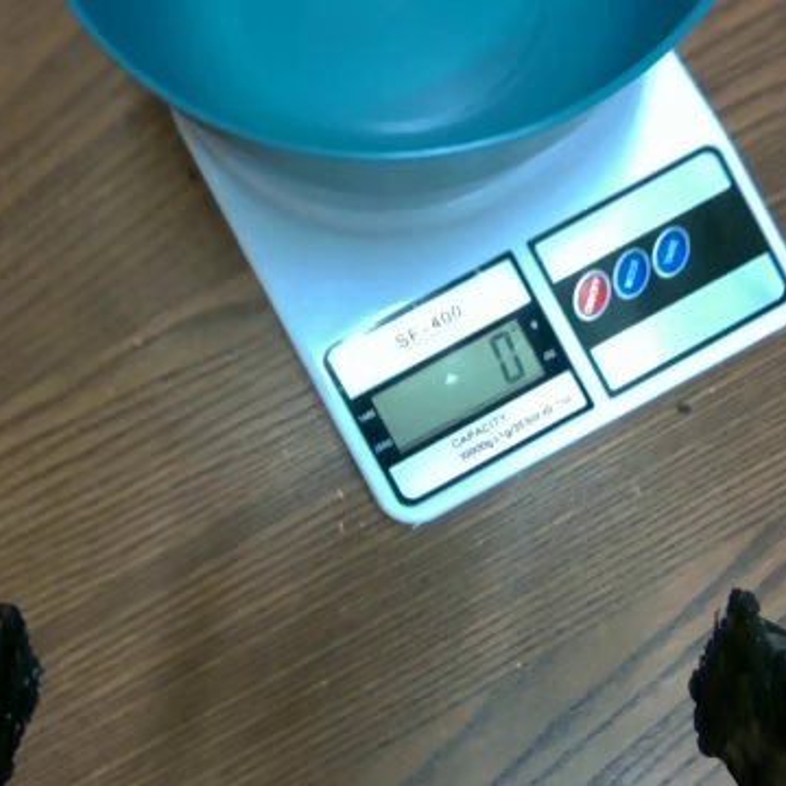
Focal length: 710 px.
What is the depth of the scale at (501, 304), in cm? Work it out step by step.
Actual size ≈ 15.3 cm
Edges: (284, 329), (706, 105)
Size in the image = √((706 − 284)² + (329 − 105)²) = 478 px
Depth = focal length × actual size / size in the image = 710 × 15.3 / 478 = 22.7 cm
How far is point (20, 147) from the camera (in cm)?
25.9
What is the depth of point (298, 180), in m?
0.194
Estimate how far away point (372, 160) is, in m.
0.145
